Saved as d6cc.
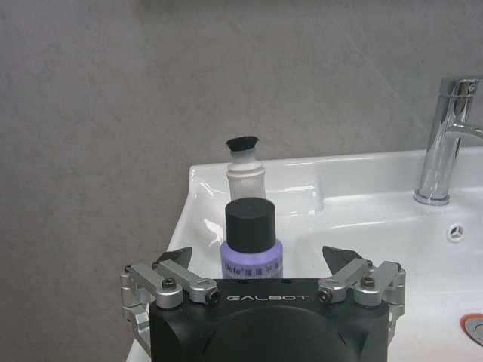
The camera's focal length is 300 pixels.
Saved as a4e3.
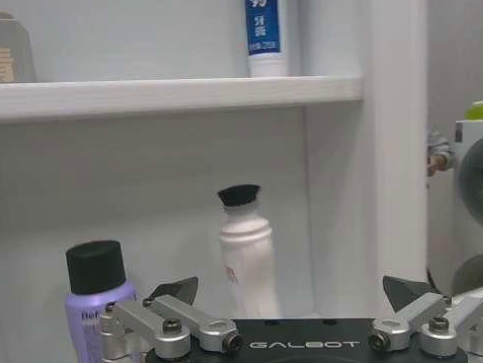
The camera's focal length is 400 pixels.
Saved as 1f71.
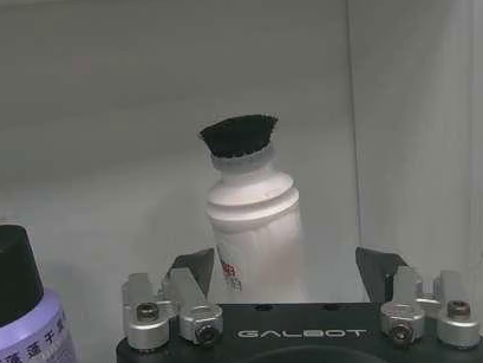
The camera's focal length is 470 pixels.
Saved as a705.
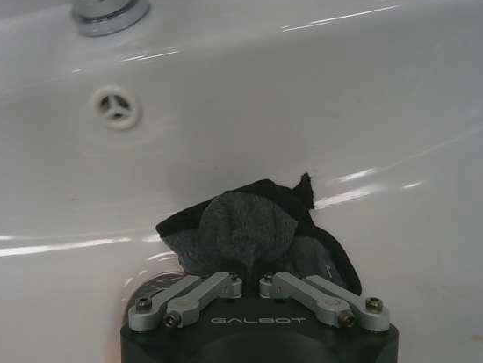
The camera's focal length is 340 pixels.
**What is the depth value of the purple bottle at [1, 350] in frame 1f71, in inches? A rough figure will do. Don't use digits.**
Seven inches.

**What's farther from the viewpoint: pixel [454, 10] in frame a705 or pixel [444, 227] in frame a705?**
Pixel [444, 227] in frame a705.

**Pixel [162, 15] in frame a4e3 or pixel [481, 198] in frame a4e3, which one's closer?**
Pixel [162, 15] in frame a4e3.

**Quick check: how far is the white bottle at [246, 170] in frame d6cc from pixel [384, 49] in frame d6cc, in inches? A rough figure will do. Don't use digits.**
Fourteen inches.

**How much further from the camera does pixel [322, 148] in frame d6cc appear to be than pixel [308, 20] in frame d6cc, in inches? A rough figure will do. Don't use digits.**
Three inches.

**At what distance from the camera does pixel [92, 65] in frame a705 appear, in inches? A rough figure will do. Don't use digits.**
Eight inches.

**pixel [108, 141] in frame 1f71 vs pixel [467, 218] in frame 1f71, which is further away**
Pixel [108, 141] in frame 1f71.

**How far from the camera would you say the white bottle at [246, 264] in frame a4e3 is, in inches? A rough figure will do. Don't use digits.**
Eleven inches.

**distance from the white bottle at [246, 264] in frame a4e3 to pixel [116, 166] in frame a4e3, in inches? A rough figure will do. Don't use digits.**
Five inches.

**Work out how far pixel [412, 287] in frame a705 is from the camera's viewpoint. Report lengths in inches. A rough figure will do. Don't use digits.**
Eight inches.

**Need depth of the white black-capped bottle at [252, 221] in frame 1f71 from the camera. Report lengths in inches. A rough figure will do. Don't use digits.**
Seven inches.

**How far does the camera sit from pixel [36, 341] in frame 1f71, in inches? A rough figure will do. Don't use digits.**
Seven inches.

